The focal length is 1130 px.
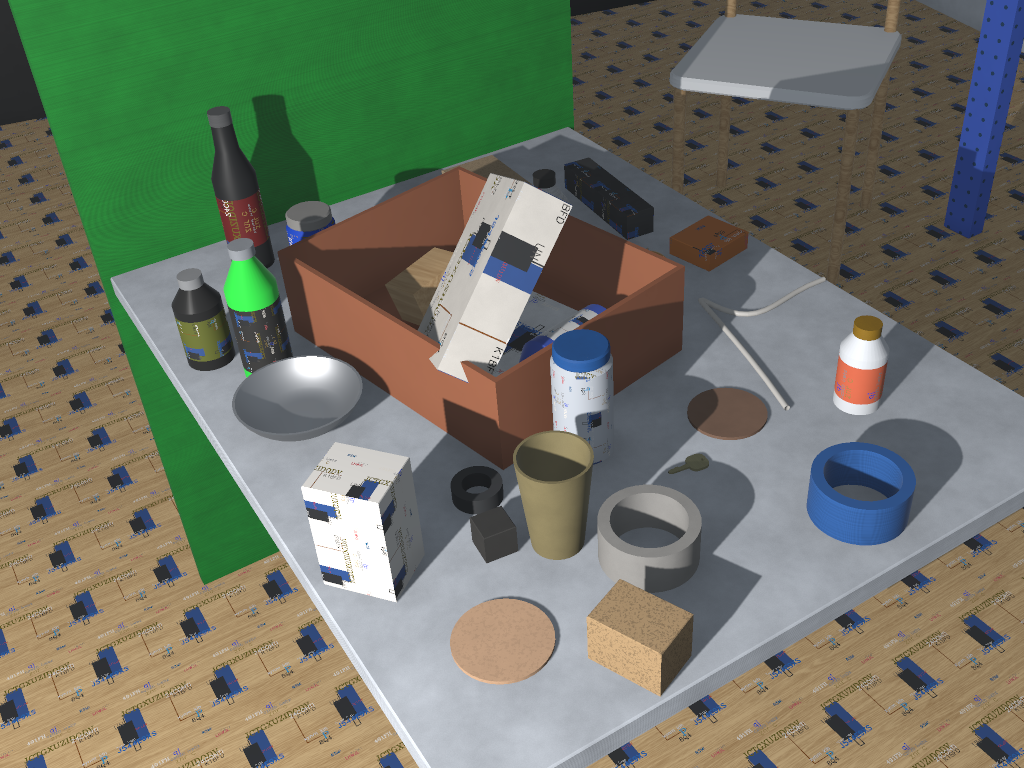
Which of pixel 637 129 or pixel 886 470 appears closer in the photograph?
pixel 886 470

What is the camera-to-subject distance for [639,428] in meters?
1.27

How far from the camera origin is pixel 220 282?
158.3 cm

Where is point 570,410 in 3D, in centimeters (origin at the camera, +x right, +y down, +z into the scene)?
(6.1, 2.8, 117.8)

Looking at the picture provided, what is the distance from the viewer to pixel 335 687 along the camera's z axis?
1.80m

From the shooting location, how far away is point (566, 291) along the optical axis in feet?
4.91

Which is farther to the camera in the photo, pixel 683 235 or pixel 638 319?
pixel 683 235

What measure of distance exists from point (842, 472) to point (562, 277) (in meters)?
0.48

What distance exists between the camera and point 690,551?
1066 millimetres

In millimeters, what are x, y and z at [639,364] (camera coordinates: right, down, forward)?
(150, -23, 1333)

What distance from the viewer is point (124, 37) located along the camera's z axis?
4.788 feet

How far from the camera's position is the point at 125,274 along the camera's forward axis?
1.62m

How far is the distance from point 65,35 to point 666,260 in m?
0.80

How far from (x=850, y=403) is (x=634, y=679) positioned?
449 mm

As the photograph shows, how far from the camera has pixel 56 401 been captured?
245.2cm

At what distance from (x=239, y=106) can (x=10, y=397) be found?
1.21 metres

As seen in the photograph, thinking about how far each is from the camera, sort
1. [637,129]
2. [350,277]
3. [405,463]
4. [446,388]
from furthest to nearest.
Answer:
[637,129] → [350,277] → [446,388] → [405,463]
